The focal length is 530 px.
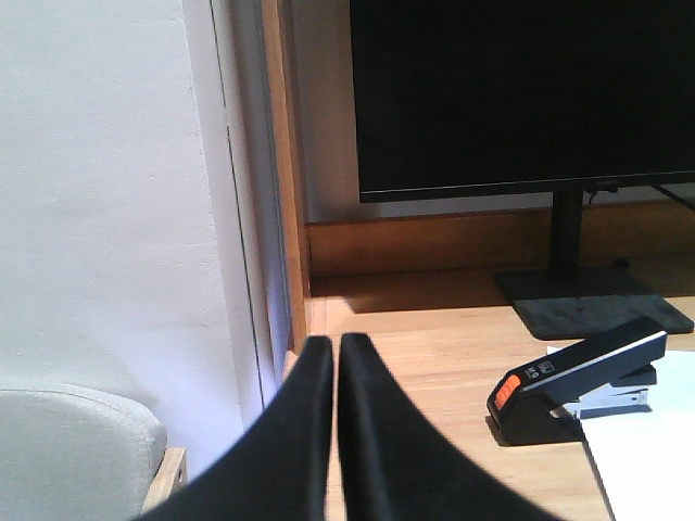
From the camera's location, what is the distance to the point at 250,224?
0.714 m

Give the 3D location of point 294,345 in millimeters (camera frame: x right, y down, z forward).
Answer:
(-44, 123, 605)

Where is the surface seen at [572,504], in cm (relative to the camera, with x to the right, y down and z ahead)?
(16.5, 18.5, 37.4)

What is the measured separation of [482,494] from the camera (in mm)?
62

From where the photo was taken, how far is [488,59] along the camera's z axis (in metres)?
0.555

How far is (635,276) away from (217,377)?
1.857ft

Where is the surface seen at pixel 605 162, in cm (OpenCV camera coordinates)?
(29.1, -8.0, 58.1)

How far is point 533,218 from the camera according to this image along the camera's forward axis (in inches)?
30.75

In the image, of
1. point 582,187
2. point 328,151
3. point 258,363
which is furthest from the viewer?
point 328,151

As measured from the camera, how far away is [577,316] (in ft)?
2.059

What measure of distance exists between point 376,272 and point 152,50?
459 mm

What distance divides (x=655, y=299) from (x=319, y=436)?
69.3 centimetres

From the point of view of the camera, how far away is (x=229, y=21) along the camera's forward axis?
2.115 feet

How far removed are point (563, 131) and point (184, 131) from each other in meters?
0.391

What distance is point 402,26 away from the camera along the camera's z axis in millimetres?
548

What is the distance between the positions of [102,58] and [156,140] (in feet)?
0.276

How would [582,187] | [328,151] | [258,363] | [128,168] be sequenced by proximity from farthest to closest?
[328,151]
[258,363]
[582,187]
[128,168]

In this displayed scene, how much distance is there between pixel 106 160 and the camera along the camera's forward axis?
20.42 inches

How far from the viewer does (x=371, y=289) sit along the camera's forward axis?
2.507ft

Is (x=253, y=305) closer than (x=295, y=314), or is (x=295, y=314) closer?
(x=295, y=314)

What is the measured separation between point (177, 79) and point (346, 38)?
28.7 centimetres

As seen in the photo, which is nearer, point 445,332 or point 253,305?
point 445,332

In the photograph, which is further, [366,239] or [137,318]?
[366,239]
